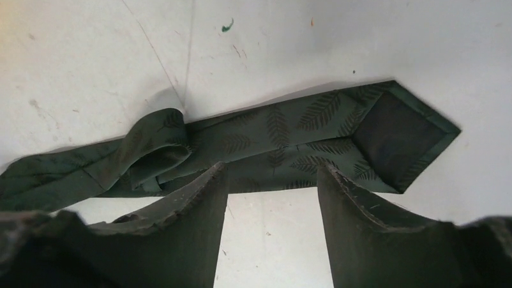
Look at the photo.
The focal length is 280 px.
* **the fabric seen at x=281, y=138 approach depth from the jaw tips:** 5.0 cm
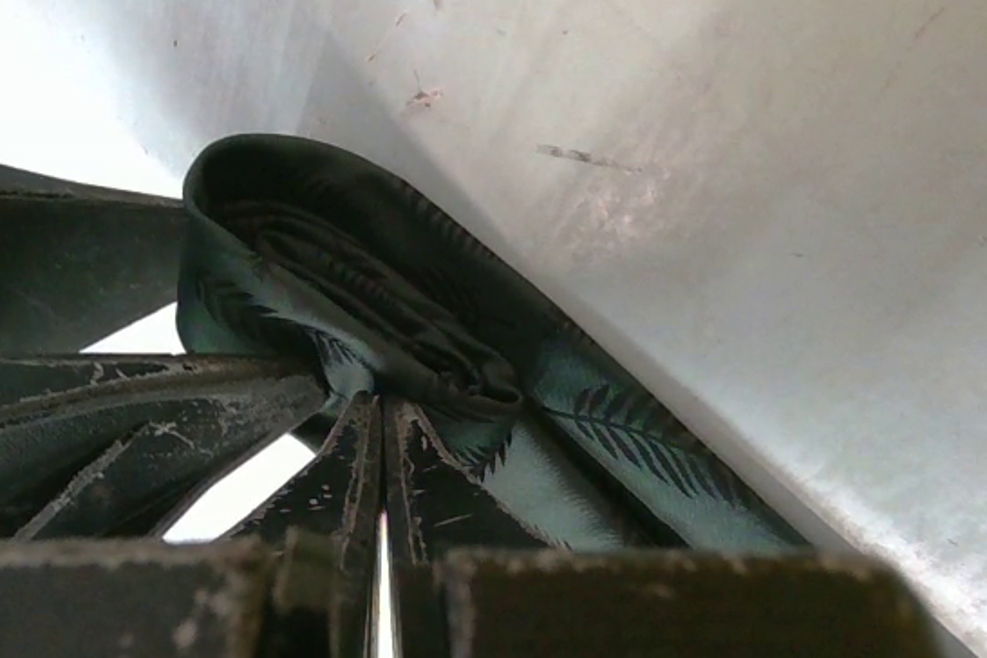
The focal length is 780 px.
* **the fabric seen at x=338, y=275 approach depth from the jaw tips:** 1.7 cm
